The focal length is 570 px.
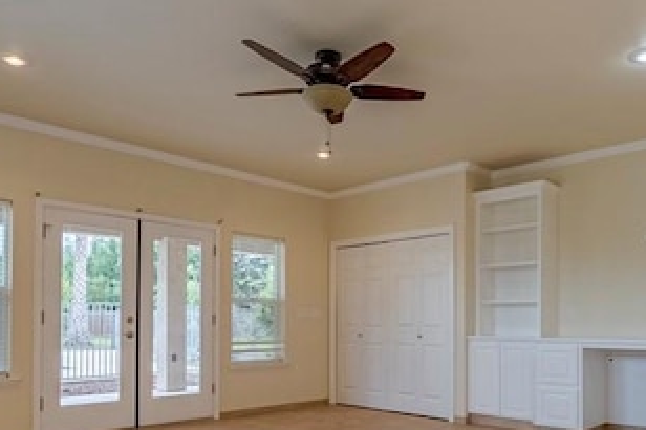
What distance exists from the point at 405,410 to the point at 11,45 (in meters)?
5.10

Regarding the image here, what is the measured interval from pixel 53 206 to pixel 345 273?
3502mm

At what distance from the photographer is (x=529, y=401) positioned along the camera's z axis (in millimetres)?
5309

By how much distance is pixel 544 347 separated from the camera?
521cm

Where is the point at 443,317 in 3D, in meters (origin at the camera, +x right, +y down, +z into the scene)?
(1.40, 1.19, 6.24)

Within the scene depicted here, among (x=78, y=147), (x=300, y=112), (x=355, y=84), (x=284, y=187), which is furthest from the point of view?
(x=284, y=187)

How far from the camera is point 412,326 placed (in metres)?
6.57

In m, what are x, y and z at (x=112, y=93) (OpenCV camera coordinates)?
(-1.58, -0.89, 4.74)

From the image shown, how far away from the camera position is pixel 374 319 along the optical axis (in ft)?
23.1

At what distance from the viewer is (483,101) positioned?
4.57 meters

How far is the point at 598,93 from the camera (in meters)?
4.32

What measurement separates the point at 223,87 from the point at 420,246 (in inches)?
124

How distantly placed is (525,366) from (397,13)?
3.73 metres

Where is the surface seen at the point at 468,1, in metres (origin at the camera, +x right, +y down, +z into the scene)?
(0.82, -1.14, 3.21)

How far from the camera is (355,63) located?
3447 millimetres

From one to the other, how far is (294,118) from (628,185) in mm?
3304

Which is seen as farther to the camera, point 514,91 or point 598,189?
point 598,189

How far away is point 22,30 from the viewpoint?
12.6ft

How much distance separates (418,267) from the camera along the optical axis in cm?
663

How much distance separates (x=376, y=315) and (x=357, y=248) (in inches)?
37.0

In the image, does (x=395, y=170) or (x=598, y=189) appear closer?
(x=598, y=189)

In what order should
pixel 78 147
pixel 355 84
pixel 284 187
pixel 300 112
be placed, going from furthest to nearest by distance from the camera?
pixel 284 187 → pixel 78 147 → pixel 300 112 → pixel 355 84
